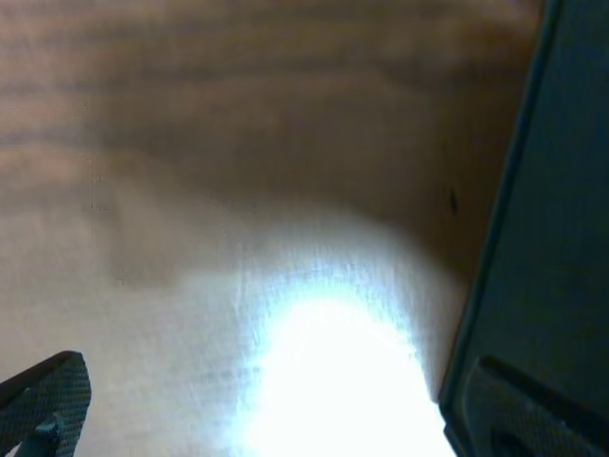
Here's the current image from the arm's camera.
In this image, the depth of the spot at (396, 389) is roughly 15.0 centimeters.
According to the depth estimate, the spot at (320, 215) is 13.6 centimeters from the camera.
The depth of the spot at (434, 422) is 15.3 centimeters.
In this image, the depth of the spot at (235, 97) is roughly 12.8 centimeters.
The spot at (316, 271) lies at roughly 14.0 centimeters from the camera.
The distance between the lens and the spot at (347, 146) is 13.3 centimeters.
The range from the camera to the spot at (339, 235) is 13.8 centimeters.
